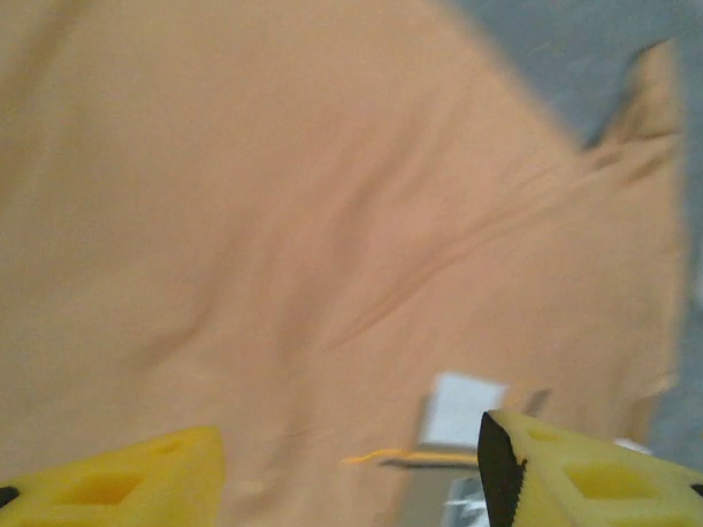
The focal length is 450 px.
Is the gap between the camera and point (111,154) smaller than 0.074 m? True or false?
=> false
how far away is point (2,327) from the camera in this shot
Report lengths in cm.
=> 15.6 cm
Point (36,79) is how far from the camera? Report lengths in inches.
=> 6.3 in
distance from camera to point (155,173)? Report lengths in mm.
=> 182 mm
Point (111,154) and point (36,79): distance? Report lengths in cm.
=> 3.4 cm
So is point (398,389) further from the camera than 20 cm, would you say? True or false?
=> true
